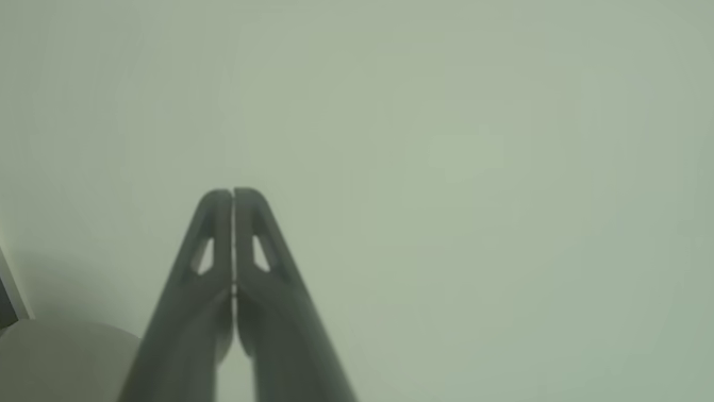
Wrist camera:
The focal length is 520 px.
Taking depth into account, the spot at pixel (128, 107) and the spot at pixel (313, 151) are 27 cm apart.
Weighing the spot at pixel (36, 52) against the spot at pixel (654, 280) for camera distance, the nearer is the spot at pixel (36, 52).
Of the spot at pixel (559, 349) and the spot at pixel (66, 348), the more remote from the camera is the spot at pixel (559, 349).
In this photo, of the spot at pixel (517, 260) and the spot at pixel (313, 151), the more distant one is the spot at pixel (517, 260).
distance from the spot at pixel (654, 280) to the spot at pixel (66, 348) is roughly 93 cm
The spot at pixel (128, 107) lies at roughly 66 cm from the camera.
